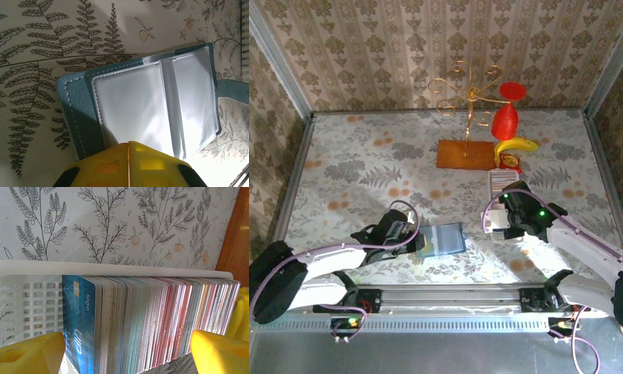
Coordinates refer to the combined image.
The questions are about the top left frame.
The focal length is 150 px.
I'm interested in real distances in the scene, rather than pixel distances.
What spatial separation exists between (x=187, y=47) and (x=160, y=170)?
0.111 m

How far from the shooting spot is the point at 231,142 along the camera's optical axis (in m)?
0.214

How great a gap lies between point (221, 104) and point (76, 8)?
19.4 centimetres

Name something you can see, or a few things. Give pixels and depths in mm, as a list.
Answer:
- card holder [136, 105]: 105 mm

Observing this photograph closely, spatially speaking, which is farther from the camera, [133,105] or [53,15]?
[133,105]

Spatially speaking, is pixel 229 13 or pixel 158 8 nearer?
pixel 158 8

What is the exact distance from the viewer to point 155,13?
0.394ft

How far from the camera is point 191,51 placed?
0.135 metres

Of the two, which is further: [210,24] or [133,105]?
[210,24]

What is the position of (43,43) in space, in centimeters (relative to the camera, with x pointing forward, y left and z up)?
(7.7, 4.2, 2.6)

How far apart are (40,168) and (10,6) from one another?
3.14 inches

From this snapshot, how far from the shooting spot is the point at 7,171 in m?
0.070

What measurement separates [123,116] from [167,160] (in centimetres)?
4.1

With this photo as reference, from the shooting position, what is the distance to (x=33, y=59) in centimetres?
7.5

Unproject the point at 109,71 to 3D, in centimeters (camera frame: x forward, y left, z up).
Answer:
(9.2, 1.0, 1.4)

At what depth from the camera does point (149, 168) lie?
0.240 ft

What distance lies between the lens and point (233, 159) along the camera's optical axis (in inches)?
8.65

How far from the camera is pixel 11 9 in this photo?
0.069m
